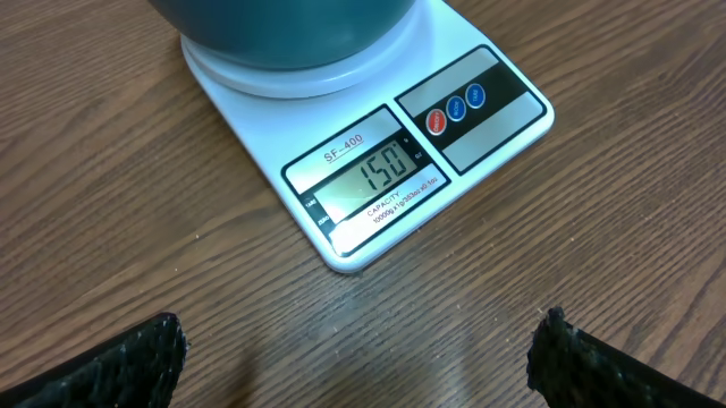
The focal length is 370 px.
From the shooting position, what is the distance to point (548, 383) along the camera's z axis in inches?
3.51

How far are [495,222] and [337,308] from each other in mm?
92

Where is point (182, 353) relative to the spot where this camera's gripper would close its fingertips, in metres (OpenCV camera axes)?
(-0.047, 0.005, 0.000)

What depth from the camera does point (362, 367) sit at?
0.165 meters

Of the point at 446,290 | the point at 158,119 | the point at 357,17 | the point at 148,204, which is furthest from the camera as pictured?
the point at 158,119

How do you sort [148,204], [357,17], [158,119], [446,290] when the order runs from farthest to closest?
[158,119], [148,204], [446,290], [357,17]

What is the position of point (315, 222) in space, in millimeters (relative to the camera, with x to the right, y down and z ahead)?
(-23, 8, 177)

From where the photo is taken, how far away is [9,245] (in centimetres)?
19.1

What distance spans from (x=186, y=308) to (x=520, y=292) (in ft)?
0.527

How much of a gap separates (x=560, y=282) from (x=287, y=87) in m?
0.167

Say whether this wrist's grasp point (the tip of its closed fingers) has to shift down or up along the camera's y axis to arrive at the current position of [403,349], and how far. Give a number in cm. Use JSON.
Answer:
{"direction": "down", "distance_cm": 3.2}

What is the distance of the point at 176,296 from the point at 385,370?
0.349 ft

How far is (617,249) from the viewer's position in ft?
0.606

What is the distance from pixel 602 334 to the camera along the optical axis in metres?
0.169

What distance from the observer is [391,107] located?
196 millimetres

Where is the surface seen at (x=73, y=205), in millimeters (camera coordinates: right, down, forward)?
(-160, 0, 199)

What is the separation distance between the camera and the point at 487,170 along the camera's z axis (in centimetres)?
18.8

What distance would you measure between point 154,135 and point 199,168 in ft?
0.126

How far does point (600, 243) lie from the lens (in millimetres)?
186

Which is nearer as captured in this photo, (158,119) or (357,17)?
(357,17)

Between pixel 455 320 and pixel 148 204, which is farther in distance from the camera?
pixel 148 204

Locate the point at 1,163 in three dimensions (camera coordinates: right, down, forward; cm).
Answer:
(-21.0, -2.4, 21.1)

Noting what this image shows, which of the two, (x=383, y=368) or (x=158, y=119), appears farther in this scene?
(x=158, y=119)

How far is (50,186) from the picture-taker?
0.671 feet

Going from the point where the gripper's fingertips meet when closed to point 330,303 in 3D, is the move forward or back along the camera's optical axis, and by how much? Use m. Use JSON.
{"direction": "forward", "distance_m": 0.081}

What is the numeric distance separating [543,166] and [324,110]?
12.5cm

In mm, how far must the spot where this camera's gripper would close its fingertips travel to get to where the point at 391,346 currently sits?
81
